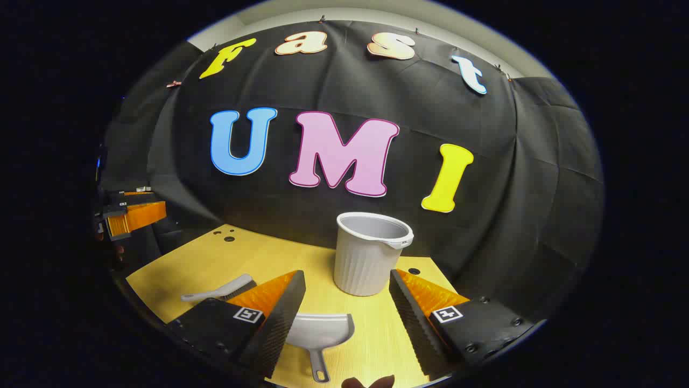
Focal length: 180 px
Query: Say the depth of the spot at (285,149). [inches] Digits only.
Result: 22.9
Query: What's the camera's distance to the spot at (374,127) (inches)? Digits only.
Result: 20.8
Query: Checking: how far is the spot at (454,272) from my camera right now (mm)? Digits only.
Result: 700
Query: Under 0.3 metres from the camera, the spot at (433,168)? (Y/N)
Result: N
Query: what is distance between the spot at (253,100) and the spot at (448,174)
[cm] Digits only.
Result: 83.4
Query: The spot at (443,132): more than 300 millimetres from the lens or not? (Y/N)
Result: Y
